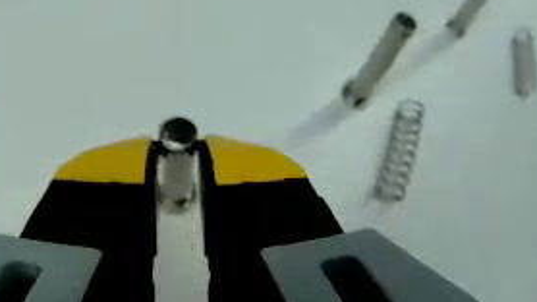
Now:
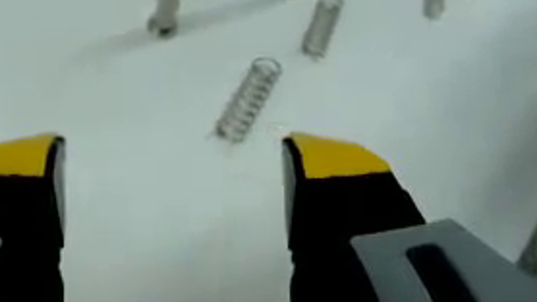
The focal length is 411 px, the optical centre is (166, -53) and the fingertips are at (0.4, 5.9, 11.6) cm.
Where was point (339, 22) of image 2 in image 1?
[421, 132]
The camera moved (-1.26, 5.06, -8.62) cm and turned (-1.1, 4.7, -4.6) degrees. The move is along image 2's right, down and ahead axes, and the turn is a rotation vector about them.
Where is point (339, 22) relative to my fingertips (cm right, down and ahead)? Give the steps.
Match in image 1: (421, 132)
Lens distortion: too large to triangulate
Depth by eye ≈ 26.4 cm
Right of the camera ≈ 11.9 cm
Down from the camera ≈ 5.2 cm
Offset = (right, down, depth) − fingertips = (11.9, 5.2, 26.4) − (0.4, 5.9, 11.6) = (11.5, -0.7, 14.8) cm
Would the fingertips close on that exact spot? no
